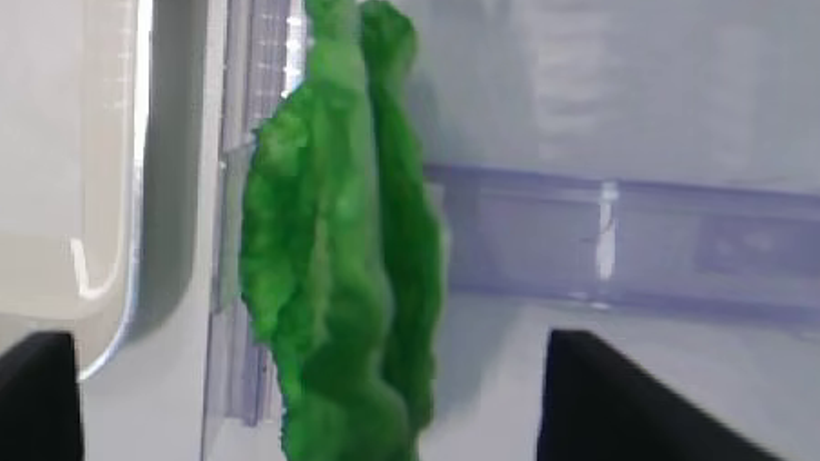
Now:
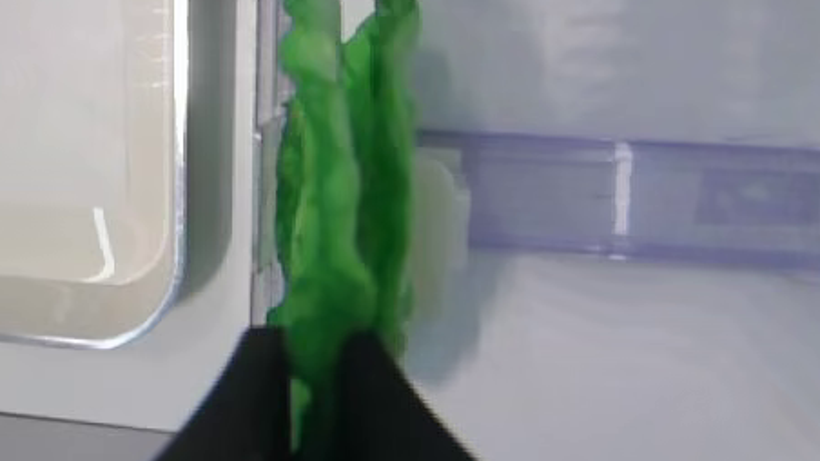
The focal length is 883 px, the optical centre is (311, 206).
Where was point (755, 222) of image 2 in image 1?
[758, 272]
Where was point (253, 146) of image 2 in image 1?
[217, 174]
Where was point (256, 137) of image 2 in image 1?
[221, 165]
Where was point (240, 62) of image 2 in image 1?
[209, 84]
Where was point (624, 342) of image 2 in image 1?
hidden
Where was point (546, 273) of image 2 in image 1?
[533, 321]
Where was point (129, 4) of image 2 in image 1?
[92, 18]
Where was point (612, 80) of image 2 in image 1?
[607, 116]
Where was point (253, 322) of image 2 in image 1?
[215, 365]
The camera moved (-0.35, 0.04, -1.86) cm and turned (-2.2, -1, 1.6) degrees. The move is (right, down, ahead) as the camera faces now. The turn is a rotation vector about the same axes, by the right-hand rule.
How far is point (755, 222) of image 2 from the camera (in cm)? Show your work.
In image 1: (758, 272)
Lens distortion: small
Without the rotation = (758, 272) rotated by (2.2, 1, -1.6) degrees = (778, 226)
Shift in x = 778 - 755 = 23 px
Pixels from centre = 778 - 311 = 467 px
Depth = (focal length * move right - pixels from centre * move ahead) / shift = (883 * (-0.35) - 467 * (-1.86)) / 23 = (-309.05 - (-868.62)) / 23 = 559.57 / 23 = 24.3 cm
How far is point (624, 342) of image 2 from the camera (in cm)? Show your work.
In image 1: hidden, so can't triangulate
Estimated depth ≈ 25.5 cm
